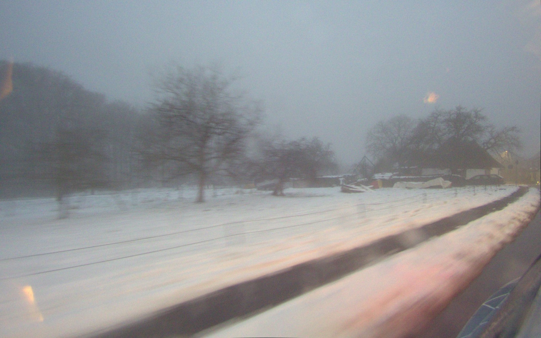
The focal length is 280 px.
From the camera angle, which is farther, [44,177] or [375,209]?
[44,177]

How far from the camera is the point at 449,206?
9.22 metres

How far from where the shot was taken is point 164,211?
43.4 feet

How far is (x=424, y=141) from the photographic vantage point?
3388 cm

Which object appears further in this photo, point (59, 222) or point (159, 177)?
point (159, 177)

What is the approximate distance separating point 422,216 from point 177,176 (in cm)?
1573

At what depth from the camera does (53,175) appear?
11866 mm

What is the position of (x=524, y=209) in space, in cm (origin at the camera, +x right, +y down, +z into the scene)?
(836, 138, 908)

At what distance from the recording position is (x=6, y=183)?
11.8m

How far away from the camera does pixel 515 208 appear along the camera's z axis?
9.48 m

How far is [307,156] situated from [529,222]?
1749 cm

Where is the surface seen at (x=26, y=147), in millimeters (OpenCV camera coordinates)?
(-10189, -756, 11867)

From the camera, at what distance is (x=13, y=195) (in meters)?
11.8

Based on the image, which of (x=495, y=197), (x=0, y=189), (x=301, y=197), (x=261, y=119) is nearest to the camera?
(x=0, y=189)

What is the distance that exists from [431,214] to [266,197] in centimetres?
1432

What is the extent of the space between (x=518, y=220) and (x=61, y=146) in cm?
1643

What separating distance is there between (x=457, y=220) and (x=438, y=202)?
326 cm

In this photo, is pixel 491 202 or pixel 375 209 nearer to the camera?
pixel 375 209

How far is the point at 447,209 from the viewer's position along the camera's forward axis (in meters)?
8.68

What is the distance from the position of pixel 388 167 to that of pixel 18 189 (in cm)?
4973

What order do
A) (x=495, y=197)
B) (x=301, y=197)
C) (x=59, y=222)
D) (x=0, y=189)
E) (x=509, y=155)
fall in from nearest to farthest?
(x=59, y=222) → (x=0, y=189) → (x=495, y=197) → (x=301, y=197) → (x=509, y=155)

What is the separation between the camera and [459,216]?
7.96m

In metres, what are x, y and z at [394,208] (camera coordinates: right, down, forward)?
(4.10, 1.31, 8.98)
